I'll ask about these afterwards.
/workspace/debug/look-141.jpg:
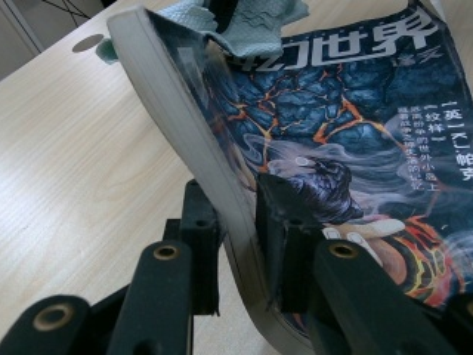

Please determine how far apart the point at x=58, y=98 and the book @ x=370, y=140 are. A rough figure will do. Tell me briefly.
roughly 326 mm
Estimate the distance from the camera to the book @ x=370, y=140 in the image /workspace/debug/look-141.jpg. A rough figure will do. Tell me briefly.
Estimated at 189 mm.
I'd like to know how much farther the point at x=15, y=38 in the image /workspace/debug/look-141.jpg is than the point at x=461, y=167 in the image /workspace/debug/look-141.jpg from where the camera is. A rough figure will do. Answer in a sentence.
My estimate is 1453 mm.
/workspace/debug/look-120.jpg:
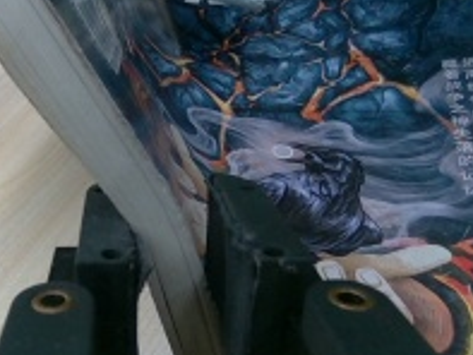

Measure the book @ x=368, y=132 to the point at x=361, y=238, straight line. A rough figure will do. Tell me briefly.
About 47 mm apart.
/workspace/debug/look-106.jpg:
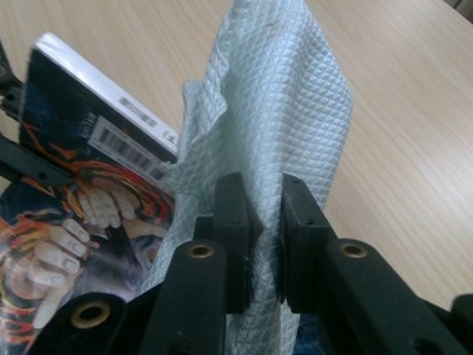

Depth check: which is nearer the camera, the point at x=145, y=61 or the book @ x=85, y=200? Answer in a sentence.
That would be the book @ x=85, y=200.
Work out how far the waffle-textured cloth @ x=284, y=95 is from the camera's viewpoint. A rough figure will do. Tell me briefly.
Roughly 92 mm.
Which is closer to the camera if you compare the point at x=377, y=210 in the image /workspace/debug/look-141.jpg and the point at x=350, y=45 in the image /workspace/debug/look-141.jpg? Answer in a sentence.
The point at x=377, y=210 in the image /workspace/debug/look-141.jpg is nearer the lens.
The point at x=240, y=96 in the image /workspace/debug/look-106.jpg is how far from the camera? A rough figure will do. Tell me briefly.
96 mm.
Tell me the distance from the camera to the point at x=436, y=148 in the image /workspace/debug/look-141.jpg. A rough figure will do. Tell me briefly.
177 mm or so.
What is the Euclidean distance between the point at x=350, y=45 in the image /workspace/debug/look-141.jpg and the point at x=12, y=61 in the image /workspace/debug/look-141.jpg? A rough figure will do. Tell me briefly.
roughly 1938 mm
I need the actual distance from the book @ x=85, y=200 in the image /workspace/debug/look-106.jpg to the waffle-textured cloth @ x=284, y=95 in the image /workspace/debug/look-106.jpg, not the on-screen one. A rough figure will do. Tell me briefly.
approx 116 mm
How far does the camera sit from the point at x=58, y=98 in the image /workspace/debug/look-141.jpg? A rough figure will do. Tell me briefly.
Close to 346 mm.
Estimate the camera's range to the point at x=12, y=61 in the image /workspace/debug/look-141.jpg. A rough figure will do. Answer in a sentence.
It's 1613 mm away.
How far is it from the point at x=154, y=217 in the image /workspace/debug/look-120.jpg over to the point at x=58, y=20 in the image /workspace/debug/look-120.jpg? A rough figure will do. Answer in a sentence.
My estimate is 35 mm.
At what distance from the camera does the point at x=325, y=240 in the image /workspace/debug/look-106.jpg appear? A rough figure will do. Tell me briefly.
Estimated at 76 mm.
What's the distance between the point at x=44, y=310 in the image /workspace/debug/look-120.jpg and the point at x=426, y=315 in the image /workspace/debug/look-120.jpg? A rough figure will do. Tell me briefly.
Best guess: 108 mm.
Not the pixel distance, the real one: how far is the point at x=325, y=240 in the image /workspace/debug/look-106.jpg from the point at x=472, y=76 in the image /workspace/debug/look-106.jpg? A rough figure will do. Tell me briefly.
Around 377 mm.
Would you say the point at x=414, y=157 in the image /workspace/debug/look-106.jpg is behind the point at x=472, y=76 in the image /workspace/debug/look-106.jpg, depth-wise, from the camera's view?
No
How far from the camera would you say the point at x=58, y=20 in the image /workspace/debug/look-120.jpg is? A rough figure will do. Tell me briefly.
About 73 mm from the camera.
